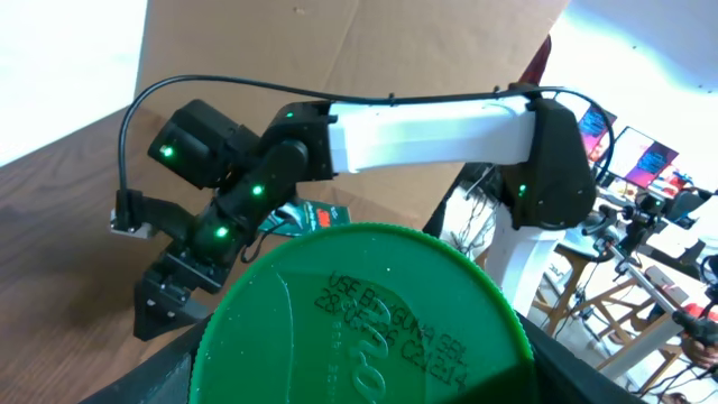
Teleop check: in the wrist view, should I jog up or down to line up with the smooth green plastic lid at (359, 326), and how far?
1.7 centimetres up
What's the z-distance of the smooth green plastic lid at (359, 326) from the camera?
7.4 centimetres
